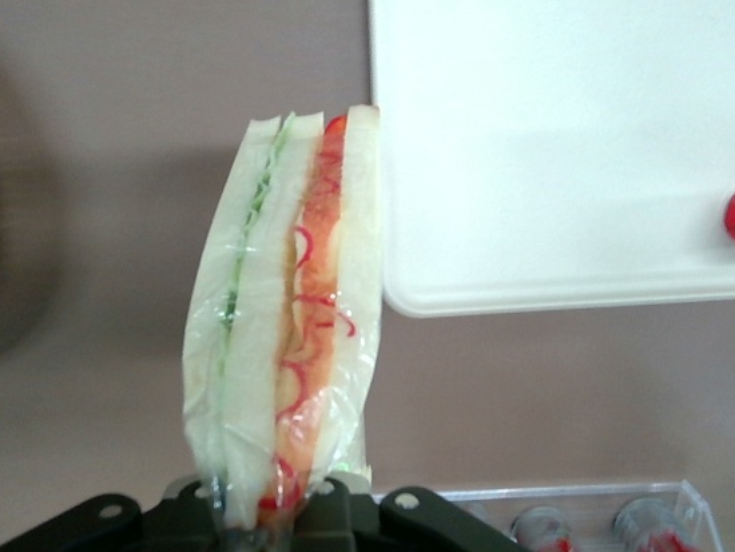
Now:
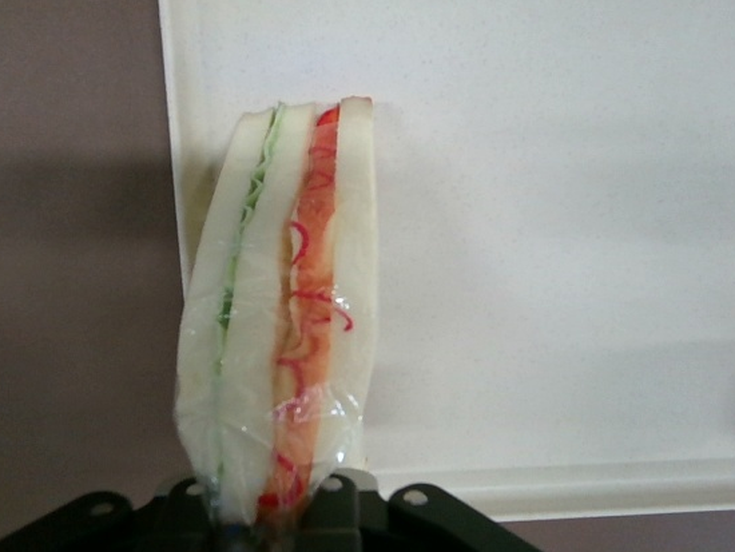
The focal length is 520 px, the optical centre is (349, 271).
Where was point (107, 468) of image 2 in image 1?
hidden
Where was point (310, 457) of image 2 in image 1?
moved
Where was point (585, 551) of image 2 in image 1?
[601, 334]
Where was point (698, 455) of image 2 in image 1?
[668, 270]
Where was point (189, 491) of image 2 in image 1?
on the gripper
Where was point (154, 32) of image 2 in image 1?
[362, 35]
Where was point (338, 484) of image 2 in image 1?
on the gripper
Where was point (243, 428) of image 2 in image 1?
moved
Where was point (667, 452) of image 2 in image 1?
[649, 269]
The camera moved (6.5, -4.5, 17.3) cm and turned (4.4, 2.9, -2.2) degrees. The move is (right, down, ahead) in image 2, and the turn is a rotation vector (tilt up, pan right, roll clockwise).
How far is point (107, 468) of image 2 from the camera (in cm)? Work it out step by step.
Same point in image 1: hidden, so can't triangulate
Depth by eye ≈ 22.6 cm
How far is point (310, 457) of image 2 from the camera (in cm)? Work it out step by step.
Same point in image 1: it moved, so can't triangulate
Depth by eye ≈ 11.3 cm
